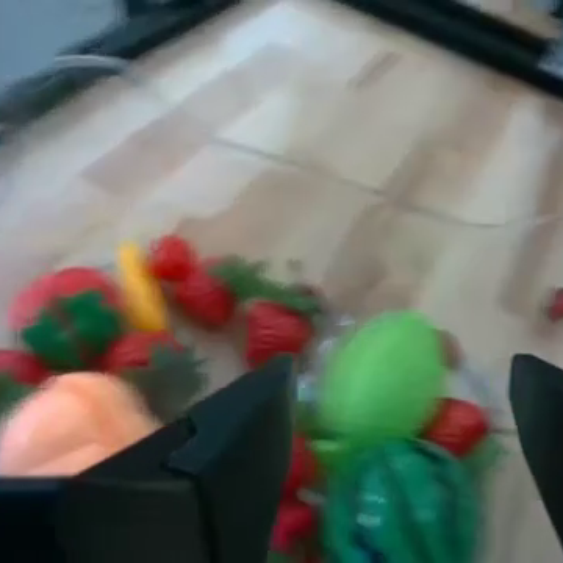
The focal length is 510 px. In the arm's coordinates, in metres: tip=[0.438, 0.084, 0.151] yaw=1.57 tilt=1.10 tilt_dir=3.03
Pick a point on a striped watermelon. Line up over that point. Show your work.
Striped watermelon: pixel (402, 510)
Going straight down, the gripper lands at: (330, 515)
Offset right in the image ≈ 0.022 m
Offset up in the image ≈ -0.002 m
Image right, in the arm's axes = (cos(yaw), sin(yaw)) = (cos(1.57), sin(1.57)) = (0.001, 1.000)
Image up, in the arm's axes = (-sin(yaw), cos(yaw)) = (-1.000, 0.001)
Move = offset right × image right + offset up × image up = 0.022 × (0.001, 1.000) + (-0.002) × (-1.000, 0.001) = (0.002, 0.022) m
New position = tip + move = (0.438, 0.084) + (0.002, 0.022) = (0.440, 0.106) m
Distance to move = √(0.002² + 0.022²) = 0.022 m
Lined up before moving (within 0.02 m)? 0.022 ≥ 0.02, so no
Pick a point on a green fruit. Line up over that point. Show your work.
Green fruit: pixel (383, 372)
Going straight down, the gripper lands at: (330, 515)
Offset right in the image ≈ 0.020 m
Offset up in the image ≈ 0.059 m
Image right, in the arm's axes = (cos(yaw), sin(yaw)) = (cos(1.57), sin(1.57)) = (0.001, 1.000)
Image up, in the arm's axes = (-sin(yaw), cos(yaw)) = (-1.000, 0.001)
Move = offset right × image right + offset up × image up = 0.020 × (0.001, 1.000) + 0.059 × (-1.000, 0.001) = (-0.059, 0.020) m
New position = tip + move = (0.438, 0.084) + (-0.059, 0.020) = (0.379, 0.104) m
Distance to move = √((-0.059)² + 0.020²) = 0.062 m
Lined up before moving (within 0.02 m)? 0.062 ≥ 0.02, so no
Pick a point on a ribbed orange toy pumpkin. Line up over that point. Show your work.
Ribbed orange toy pumpkin: pixel (82, 419)
Going straight down, the gripper lands at: (330, 515)
Offset right in the image ≈ -0.090 m
Offset up in the image ≈ 0.025 m
Image right, in the arm's axes = (cos(yaw), sin(yaw)) = (cos(1.57), sin(1.57)) = (0.001, 1.000)
Image up, in the arm's axes = (-sin(yaw), cos(yaw)) = (-1.000, 0.001)
Move = offset right × image right + offset up × image up = -0.090 × (0.001, 1.000) + 0.025 × (-1.000, 0.001) = (-0.025, -0.090) m
New position = tip + move = (0.438, 0.084) + (-0.025, -0.090) = (0.413, -0.006) m
Distance to move = √((-0.025)² + (-0.090)²) = 0.093 m
Lined up before moving (within 0.02 m)? 0.093 ≥ 0.02, so no
